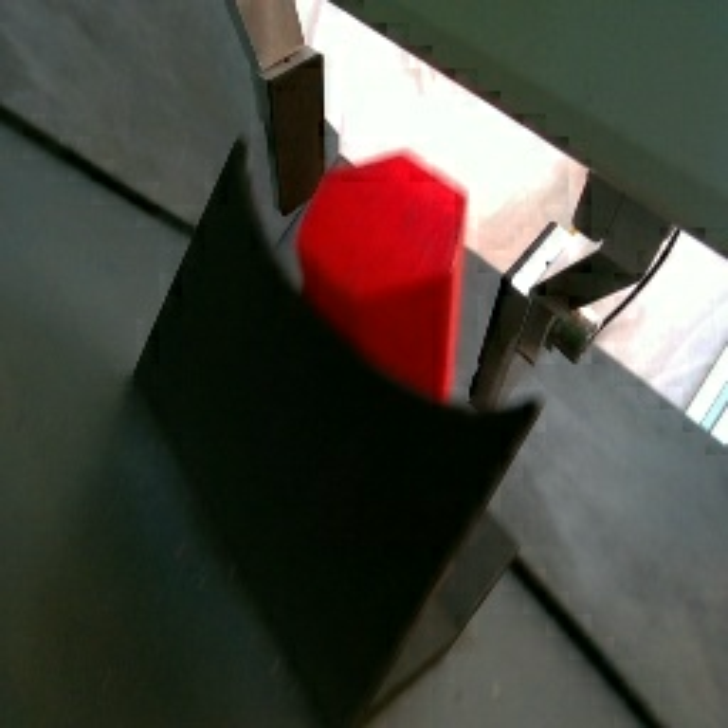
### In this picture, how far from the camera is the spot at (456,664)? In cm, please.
Maybe 16.2 cm.

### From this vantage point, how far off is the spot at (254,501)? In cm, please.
Around 12.6 cm.

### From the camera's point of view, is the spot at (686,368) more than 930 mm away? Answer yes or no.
no

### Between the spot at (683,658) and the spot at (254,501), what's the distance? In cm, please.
Somewhere around 28.4 cm.

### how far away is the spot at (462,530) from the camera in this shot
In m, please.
It's roughly 0.096 m from the lens.

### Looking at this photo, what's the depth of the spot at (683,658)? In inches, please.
Its depth is about 10.4 in.

